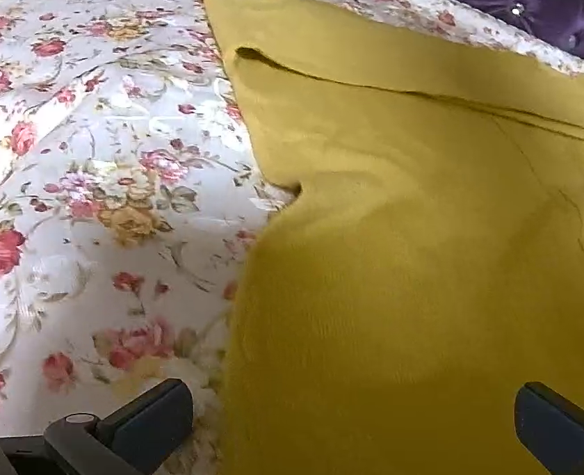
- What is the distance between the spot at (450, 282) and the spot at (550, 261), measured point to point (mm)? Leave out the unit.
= 74
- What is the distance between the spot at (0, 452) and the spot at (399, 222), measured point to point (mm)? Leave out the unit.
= 195
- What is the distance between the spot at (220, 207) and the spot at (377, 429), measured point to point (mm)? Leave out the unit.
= 118
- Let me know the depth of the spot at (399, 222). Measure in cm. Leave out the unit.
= 23.7
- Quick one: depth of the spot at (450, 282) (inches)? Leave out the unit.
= 8.4
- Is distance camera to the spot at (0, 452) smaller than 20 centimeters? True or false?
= True.
